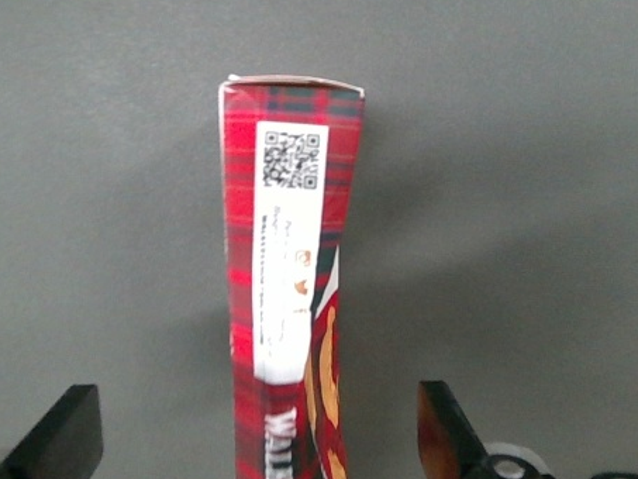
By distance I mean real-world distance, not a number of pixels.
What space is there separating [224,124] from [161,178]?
115 millimetres

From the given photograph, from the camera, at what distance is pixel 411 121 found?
24.8 centimetres

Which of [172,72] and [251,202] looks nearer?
[251,202]

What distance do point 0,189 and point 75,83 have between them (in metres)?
0.061

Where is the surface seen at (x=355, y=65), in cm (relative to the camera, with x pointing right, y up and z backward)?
(1.6, 7.8, -24.1)

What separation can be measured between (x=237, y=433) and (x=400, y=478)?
0.154m

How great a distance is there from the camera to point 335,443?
0.763 feet

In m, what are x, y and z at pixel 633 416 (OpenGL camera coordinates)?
(0.158, -0.089, -0.285)

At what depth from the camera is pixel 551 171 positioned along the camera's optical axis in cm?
25.6

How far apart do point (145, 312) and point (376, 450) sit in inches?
5.32

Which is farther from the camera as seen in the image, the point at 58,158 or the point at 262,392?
the point at 58,158

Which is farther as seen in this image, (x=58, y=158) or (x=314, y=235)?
(x=58, y=158)

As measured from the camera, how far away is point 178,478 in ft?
0.926

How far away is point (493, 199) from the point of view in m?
0.258

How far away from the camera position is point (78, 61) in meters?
0.235

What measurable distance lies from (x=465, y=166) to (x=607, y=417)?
14.9cm

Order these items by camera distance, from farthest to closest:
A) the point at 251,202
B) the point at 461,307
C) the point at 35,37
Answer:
the point at 461,307 > the point at 35,37 > the point at 251,202

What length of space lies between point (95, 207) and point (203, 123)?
0.065m

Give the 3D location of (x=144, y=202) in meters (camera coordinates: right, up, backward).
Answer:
(-0.082, 0.017, -0.251)

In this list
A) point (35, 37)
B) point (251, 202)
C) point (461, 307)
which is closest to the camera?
point (251, 202)

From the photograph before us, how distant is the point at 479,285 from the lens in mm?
267

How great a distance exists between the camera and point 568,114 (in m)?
0.251

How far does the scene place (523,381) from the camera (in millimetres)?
279
